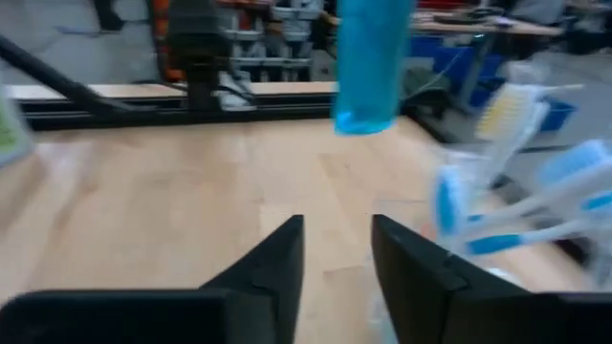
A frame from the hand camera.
If this photo were flipped upside down, would the pale toothbrush at x=596, y=215 appear above the blue bottle at x=373, y=32?
yes
In the camera image, the pale toothbrush at x=596, y=215 is absent from which side of the blue bottle at x=373, y=32: right or left?
left
Split the photo with one vertical cut so the blue bottle at x=373, y=32 and the pale toothbrush at x=596, y=215 land in different parts: is the pale toothbrush at x=596, y=215 in the right or left part?
right
